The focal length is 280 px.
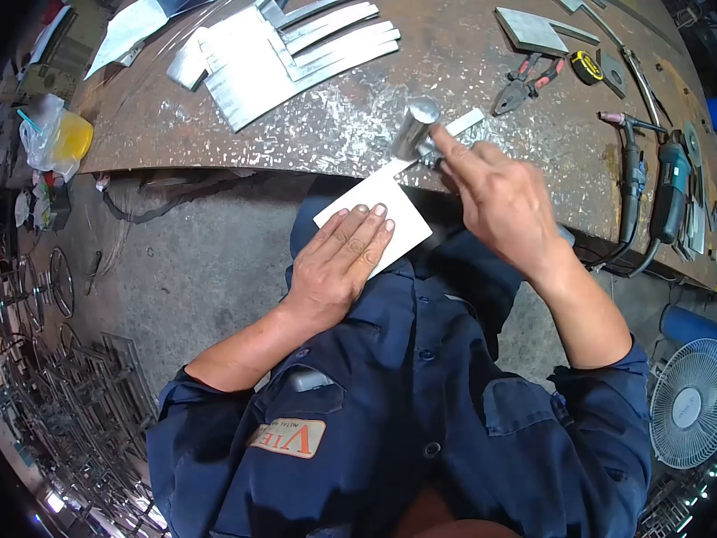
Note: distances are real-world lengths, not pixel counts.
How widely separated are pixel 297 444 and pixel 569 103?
1.790ft

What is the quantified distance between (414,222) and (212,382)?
0.329 metres

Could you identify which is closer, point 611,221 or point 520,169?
point 520,169

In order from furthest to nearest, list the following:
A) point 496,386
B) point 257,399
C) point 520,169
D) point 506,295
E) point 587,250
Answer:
point 587,250, point 506,295, point 257,399, point 496,386, point 520,169

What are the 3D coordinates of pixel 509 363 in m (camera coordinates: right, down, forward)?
(0.657, 0.418, 1.032)

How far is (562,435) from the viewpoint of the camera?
0.154 meters

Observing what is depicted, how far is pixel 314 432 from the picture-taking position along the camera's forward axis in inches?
7.83

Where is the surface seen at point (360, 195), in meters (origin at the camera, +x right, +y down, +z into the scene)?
(0.001, -0.081, 0.299)

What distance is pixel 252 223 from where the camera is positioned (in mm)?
999

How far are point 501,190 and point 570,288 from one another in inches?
4.66

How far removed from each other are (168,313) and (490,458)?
1399 millimetres

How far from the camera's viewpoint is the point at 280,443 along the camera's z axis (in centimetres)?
19.5

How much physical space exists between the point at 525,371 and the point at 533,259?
3.696 feet

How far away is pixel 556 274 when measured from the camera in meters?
0.202

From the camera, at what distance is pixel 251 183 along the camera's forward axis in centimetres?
96.3

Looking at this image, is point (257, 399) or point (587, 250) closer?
point (257, 399)

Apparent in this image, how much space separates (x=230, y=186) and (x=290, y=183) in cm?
25.1

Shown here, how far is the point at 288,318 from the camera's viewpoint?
1.050ft

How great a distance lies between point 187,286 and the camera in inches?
41.83

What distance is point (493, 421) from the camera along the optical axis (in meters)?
0.194

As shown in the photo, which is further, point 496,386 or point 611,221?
point 611,221

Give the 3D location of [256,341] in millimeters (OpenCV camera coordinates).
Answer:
(-127, 90, 320)

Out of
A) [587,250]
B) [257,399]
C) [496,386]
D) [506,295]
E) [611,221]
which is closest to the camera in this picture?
[496,386]
